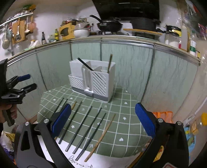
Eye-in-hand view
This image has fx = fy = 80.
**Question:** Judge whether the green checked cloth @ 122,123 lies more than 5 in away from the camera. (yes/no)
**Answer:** yes

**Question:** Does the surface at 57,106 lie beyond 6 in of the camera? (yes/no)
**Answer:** yes

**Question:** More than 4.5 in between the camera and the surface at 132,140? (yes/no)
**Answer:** yes

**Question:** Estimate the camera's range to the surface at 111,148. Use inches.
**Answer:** around 7.8 in

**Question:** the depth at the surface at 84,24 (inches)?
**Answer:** around 27.9 in

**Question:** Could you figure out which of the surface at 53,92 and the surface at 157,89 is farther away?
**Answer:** the surface at 157,89

